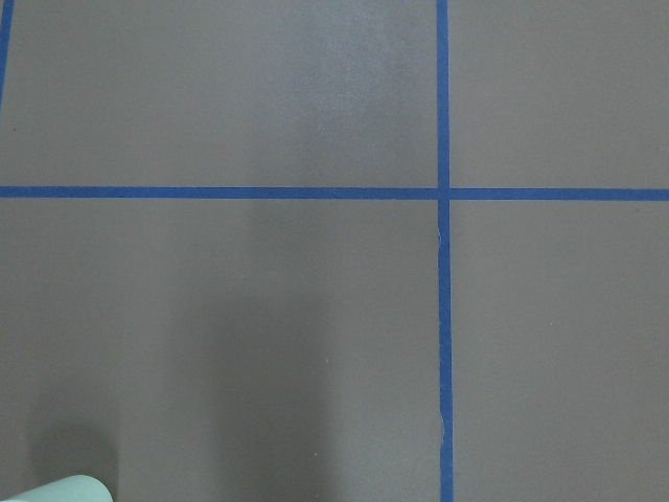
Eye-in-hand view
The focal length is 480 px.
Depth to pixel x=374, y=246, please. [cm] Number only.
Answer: 41.0
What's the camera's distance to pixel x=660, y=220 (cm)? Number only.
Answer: 40.6
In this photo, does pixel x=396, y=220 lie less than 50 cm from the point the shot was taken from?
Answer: yes
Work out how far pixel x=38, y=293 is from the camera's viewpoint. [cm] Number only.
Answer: 41.3
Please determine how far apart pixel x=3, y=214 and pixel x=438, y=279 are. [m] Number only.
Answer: 0.383
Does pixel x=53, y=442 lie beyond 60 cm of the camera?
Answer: no
